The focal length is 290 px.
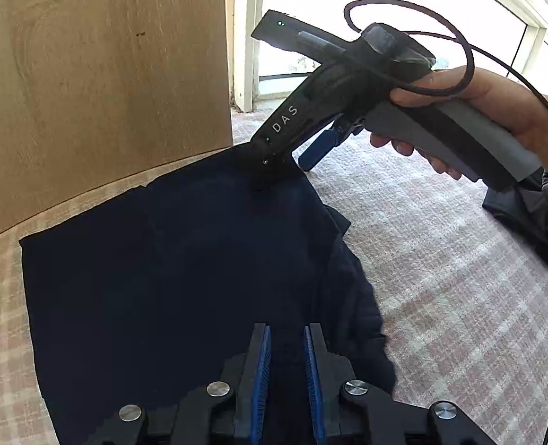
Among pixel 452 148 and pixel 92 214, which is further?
pixel 92 214

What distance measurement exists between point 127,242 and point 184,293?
7.6 cm

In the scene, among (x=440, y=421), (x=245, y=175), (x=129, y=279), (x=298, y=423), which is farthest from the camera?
(x=245, y=175)

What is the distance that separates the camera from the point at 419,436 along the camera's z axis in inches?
2.11

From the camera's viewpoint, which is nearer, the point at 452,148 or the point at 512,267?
the point at 452,148

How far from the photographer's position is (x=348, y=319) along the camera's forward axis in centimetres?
20.0

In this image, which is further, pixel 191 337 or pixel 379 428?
pixel 191 337

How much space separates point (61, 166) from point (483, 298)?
466mm

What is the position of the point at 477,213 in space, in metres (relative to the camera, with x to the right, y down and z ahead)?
(0.253, -0.018, 0.300)

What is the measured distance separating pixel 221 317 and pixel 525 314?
30.0cm

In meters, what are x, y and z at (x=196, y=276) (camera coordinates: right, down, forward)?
(-0.058, 0.039, 0.210)

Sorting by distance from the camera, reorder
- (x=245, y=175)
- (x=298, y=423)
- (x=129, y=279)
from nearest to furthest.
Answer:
1. (x=298, y=423)
2. (x=129, y=279)
3. (x=245, y=175)

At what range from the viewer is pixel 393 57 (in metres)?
0.171

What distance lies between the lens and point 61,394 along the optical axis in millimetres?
141

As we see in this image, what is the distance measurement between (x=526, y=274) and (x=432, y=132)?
8.85 inches

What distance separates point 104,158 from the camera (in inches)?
10.85

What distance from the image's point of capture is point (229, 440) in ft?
0.190

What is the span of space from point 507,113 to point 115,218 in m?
0.321

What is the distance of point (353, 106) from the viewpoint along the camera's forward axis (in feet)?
0.690

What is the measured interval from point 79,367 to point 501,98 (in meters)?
0.338

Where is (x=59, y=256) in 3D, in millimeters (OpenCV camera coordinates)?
(-198, 25, 213)

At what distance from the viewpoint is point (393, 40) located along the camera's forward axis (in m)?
0.165

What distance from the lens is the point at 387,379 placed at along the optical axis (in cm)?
17.1
